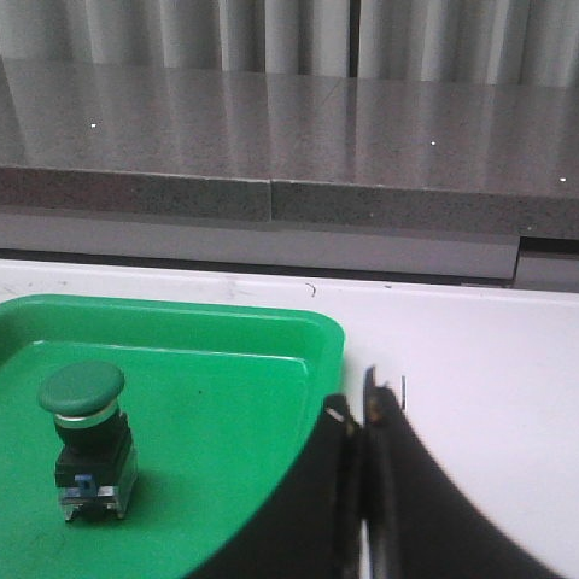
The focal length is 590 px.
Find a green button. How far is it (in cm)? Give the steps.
Location: (83, 386)
Edge pixels: (40, 388), (122, 388)
Size in the image = 122 - 40 = 82 px
True size: about 3.7 cm
Depth = focal length * true size / size in the image = 590 * 3.7 / 82 = 26.6 cm
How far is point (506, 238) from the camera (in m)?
0.53
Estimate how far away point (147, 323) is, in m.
0.44
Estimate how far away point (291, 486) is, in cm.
8.0
